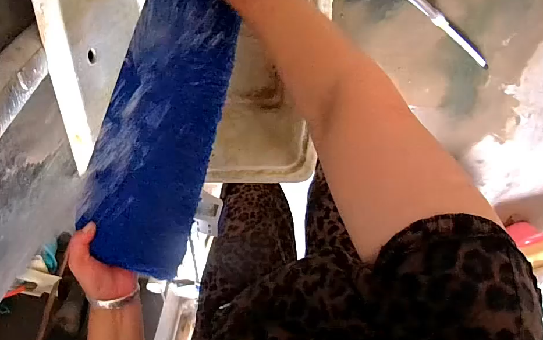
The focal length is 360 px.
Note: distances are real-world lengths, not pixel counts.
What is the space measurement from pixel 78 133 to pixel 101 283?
0.260m

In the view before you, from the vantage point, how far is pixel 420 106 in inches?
41.61

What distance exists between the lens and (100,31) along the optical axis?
1.613 ft

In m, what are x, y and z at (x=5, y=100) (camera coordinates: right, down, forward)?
(-0.303, -0.082, 0.324)

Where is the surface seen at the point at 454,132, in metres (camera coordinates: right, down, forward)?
(0.635, -0.115, 1.101)

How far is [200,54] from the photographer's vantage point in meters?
0.397

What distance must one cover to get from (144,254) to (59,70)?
286 millimetres

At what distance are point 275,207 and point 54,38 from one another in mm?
580

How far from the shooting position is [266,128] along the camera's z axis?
0.680 meters

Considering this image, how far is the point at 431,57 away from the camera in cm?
95.5

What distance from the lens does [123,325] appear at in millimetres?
360

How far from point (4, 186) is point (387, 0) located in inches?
38.37

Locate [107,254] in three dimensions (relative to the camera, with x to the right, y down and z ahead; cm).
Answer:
(-17.4, 9.4, 35.2)

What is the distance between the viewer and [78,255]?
13.38 inches

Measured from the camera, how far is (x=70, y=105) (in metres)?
0.459

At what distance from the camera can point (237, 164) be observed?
1.994 ft
